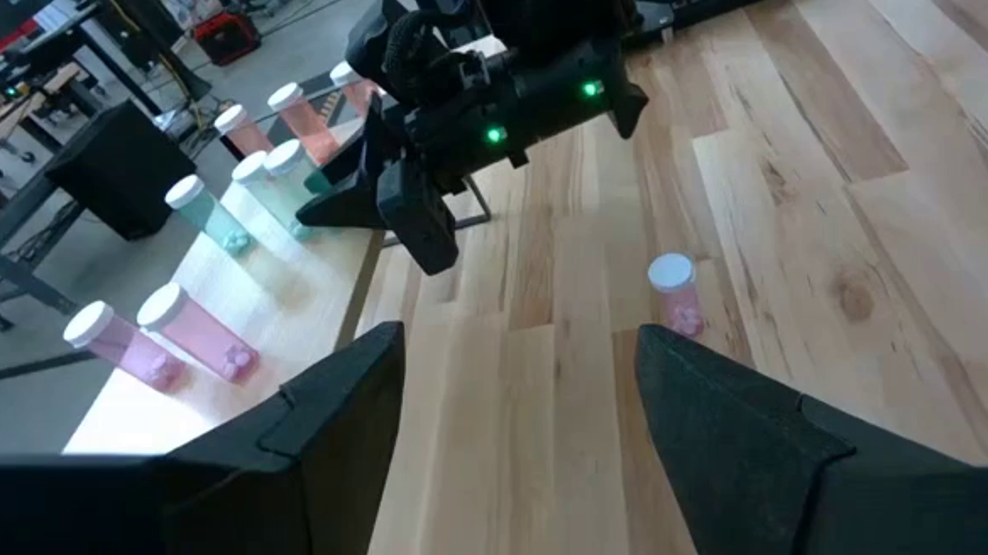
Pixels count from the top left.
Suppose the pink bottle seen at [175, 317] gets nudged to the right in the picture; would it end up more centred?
Yes.
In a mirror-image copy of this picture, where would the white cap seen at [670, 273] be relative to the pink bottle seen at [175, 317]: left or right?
Left.
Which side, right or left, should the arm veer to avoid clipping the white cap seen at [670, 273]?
Left.
